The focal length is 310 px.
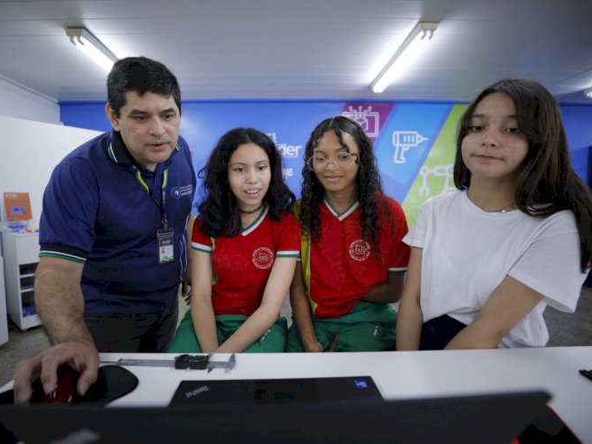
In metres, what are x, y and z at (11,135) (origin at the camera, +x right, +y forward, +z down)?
(-3.04, 3.15, -0.92)

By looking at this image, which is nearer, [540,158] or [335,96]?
[540,158]

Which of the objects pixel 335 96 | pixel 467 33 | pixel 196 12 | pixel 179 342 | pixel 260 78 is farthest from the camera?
pixel 335 96

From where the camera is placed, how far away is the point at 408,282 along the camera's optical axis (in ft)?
3.81

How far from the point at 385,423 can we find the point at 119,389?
57 centimetres

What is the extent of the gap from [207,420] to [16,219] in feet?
13.9

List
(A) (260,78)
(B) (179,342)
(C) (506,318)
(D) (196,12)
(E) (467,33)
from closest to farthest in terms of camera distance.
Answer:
(C) (506,318) < (B) (179,342) < (D) (196,12) < (E) (467,33) < (A) (260,78)

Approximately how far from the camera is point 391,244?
1.39 meters

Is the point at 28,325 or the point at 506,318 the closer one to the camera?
the point at 506,318

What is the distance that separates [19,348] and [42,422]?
3.32 meters

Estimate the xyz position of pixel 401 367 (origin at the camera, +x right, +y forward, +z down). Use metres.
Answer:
(0.24, 0.71, 0.33)

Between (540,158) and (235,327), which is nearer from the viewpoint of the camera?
(540,158)

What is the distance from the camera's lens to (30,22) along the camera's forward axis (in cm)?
242

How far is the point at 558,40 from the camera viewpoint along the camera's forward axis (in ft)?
9.98

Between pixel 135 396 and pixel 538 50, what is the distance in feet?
14.2

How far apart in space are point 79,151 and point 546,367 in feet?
5.55

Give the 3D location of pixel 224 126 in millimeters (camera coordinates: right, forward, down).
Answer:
(-1031, 4403, -1370)

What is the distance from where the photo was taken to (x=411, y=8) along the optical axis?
96.2 inches

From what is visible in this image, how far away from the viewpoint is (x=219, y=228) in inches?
51.6

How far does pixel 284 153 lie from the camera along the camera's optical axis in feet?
14.9

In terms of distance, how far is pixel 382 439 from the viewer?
27 centimetres

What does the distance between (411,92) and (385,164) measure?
1001 millimetres

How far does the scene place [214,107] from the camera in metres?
4.37
